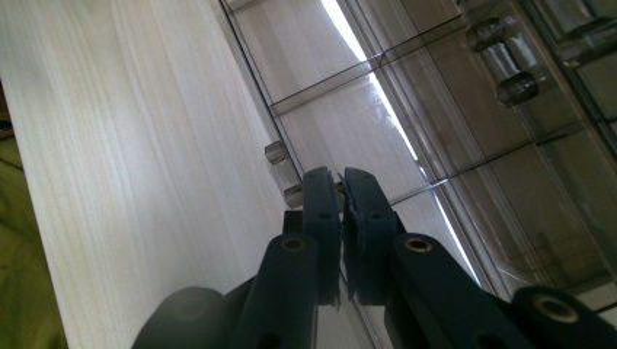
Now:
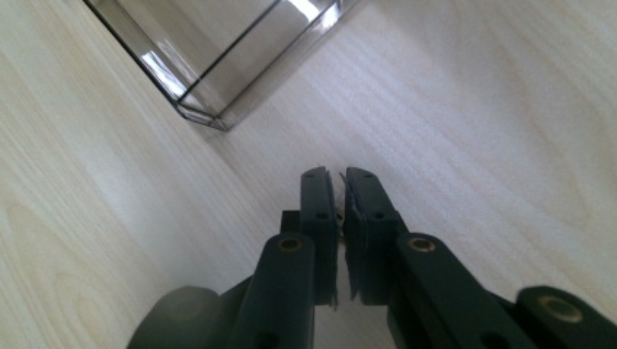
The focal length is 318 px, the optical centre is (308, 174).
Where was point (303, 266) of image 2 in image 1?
on the gripper
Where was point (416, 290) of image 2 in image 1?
on the gripper
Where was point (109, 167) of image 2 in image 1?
out of view
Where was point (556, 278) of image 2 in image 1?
out of view
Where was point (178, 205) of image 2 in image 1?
out of view
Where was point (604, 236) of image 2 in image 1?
out of view
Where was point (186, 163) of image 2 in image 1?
out of view
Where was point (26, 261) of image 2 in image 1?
out of view
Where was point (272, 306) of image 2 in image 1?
on the gripper
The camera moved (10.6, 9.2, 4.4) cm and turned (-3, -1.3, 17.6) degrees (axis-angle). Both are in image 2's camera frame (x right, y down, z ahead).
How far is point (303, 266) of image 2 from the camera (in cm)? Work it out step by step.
Match in image 1: it moves with the camera, so can't triangulate
Depth ≈ 6.1 cm
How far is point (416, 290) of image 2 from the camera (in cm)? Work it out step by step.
Match in image 1: it moves with the camera, so can't triangulate
Depth ≈ 5.8 cm
